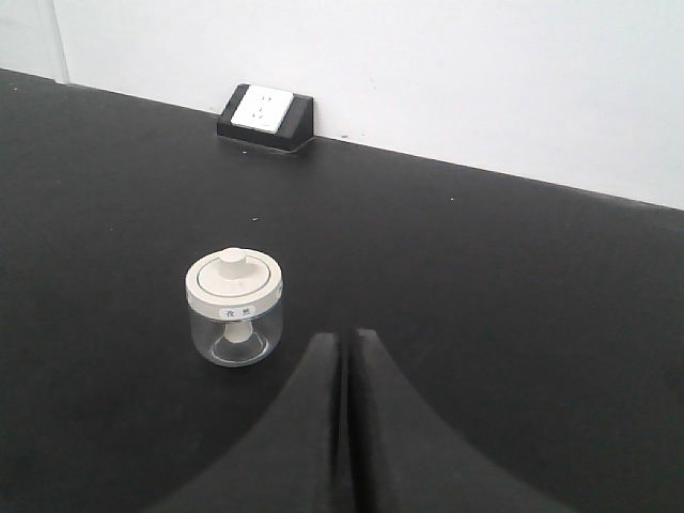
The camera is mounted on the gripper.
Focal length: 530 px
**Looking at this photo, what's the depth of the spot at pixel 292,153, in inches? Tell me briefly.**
In this image, the depth of the spot at pixel 292,153 is roughly 34.5 inches.

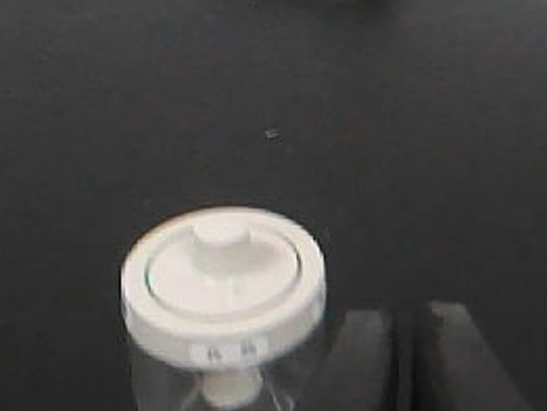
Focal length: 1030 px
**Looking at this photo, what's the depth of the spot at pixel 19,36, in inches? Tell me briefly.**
In this image, the depth of the spot at pixel 19,36 is roughly 30.5 inches.

